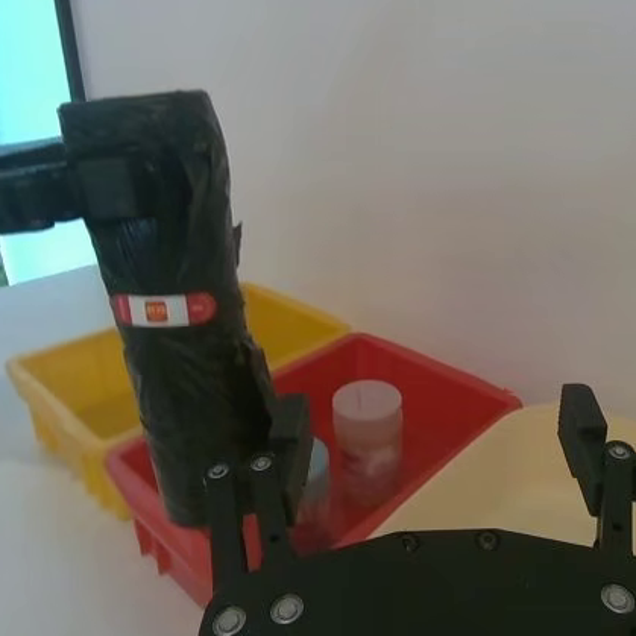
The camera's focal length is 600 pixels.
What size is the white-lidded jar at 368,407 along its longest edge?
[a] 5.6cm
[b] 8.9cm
b

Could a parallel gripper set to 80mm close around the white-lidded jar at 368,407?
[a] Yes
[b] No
a

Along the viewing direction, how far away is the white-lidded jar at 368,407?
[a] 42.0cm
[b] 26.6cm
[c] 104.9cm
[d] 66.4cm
a

